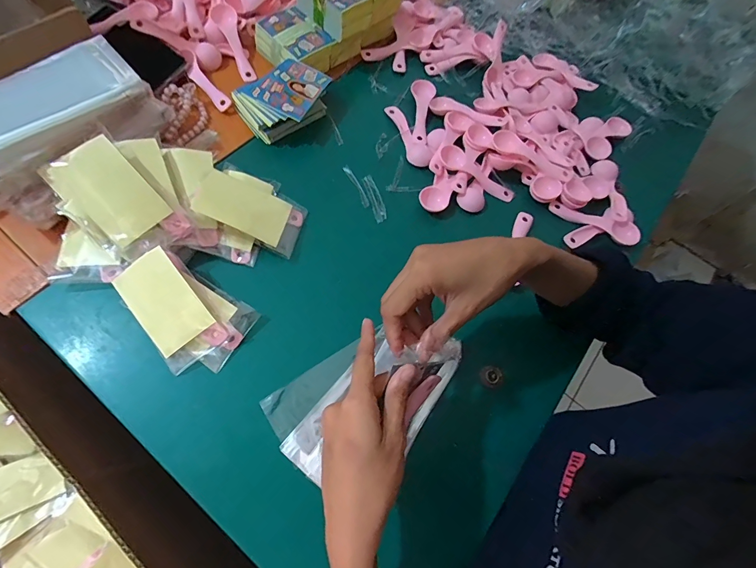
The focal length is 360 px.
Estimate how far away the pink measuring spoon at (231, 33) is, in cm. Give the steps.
Edges: (217, 4), (256, 79)
Actual span parallel to the image plane ~ 11.9 cm
Span in pixels = sqrt((256 - 217)**2 + (79 - 4)**2) = 85 px
Distance from the camera = focal length * actual span / span in pixels = 360 * 11.9 / 85 = 50.4 cm
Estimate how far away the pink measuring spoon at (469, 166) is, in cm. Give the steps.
Edges: (441, 146), (508, 202)
Actual span parallel to the image plane ~ 11.5 cm
Span in pixels = sqrt((508 - 441)**2 + (202 - 146)**2) = 87 px
Distance from the camera = focal length * actual span / span in pixels = 360 * 11.5 / 87 = 47.6 cm
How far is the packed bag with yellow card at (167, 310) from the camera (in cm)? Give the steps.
Edges: (143, 254), (212, 349)
Actual span parallel to the image plane ~ 11.6 cm
Span in pixels = sqrt((212 - 143)**2 + (349 - 254)**2) = 117 px
Distance from the camera = focal length * actual span / span in pixels = 360 * 11.6 / 117 = 35.7 cm
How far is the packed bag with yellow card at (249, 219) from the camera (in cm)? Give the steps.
Edges: (201, 182), (299, 232)
Actual span parallel to the image plane ~ 12.5 cm
Span in pixels = sqrt((299 - 201)**2 + (232 - 182)**2) = 110 px
Distance from the camera = focal length * actual span / span in pixels = 360 * 12.5 / 110 = 40.9 cm
